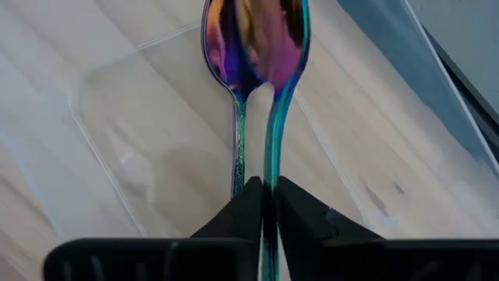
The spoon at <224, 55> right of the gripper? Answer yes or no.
no
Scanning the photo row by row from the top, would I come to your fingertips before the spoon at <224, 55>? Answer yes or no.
no
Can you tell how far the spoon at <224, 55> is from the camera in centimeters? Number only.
12
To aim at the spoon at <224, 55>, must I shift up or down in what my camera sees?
up
